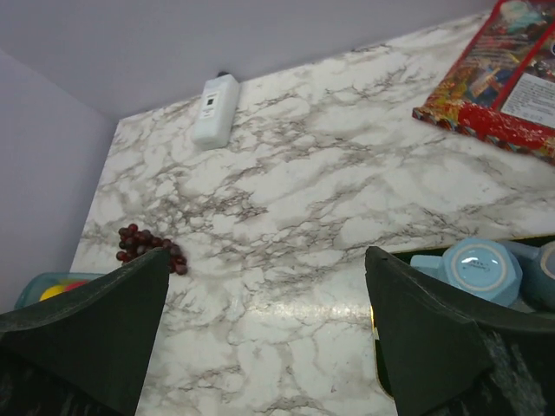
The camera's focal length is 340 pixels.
What's the depth to the point at column 246, row 38?
Answer: The distance between the lens and the point at column 246, row 38 is 0.678 m.
What's the depth to the point at column 214, row 66?
Answer: The distance between the lens and the point at column 214, row 66 is 0.760 m.
What's the depth to the point at column 432, row 227?
Answer: The distance between the lens and the point at column 432, row 227 is 0.471 m.
What's the depth to the point at column 138, row 161?
Answer: The distance between the lens and the point at column 138, row 161 is 0.863 m.
What's the depth to the point at column 431, row 130?
Answer: The distance between the lens and the point at column 431, row 130 is 0.525 m.
